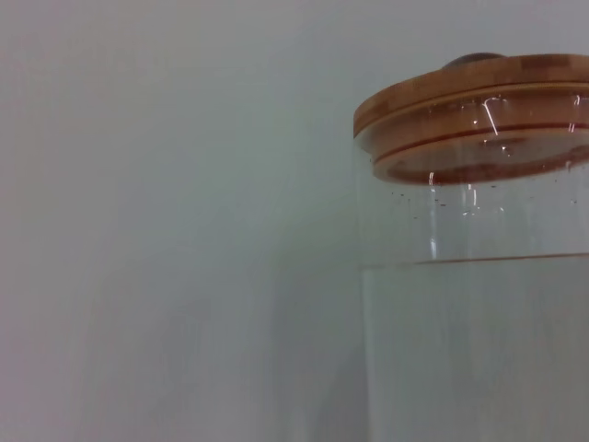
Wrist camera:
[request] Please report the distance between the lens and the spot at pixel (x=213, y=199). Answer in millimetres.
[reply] 399 mm
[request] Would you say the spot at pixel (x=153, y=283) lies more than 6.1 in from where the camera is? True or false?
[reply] true
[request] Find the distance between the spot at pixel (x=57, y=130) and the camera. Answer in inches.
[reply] 15.5 in
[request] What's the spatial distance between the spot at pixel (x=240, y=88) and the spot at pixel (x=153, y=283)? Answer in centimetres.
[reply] 15.4 cm
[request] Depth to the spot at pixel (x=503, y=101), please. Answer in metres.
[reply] 0.250 m
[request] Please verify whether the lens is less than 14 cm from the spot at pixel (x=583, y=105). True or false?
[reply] false
